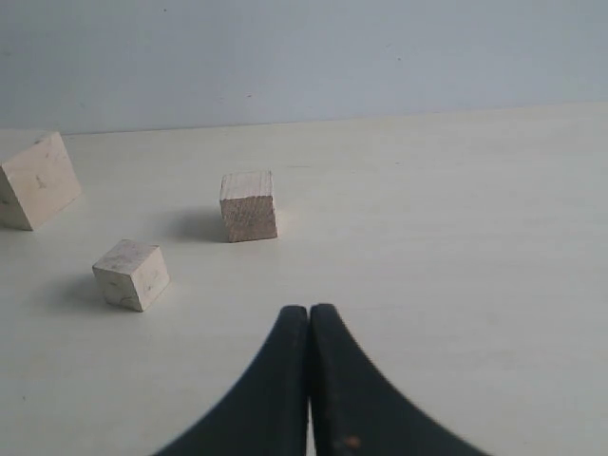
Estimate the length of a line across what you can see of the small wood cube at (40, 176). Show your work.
True span ≈ 10.3 cm
Edge pixels: (40, 130), (40, 224)
Span in pixels = 224 − 130 = 94 px
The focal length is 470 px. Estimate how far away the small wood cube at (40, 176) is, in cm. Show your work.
Depth = focal length × true span ÷ span in pixels = 470 × 10.3 ÷ 94 = 51.5 cm
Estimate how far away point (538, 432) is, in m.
0.278
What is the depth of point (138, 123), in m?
0.713
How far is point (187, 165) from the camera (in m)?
0.604
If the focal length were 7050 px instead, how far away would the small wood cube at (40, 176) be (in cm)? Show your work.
Depth = focal length × true span ÷ span in pixels = 7050 × 10.3 ÷ 94 = 772.5 cm
